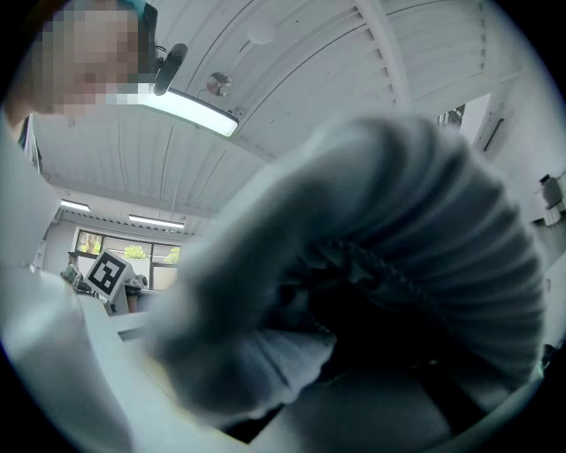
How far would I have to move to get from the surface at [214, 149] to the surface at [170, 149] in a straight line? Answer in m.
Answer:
Roughly 0.60 m.
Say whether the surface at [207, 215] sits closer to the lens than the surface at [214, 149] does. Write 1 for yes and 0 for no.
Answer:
0
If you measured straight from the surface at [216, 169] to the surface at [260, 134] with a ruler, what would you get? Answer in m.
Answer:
Roughly 0.87 m.
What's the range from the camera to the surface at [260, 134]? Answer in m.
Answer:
Roughly 1.47 m.
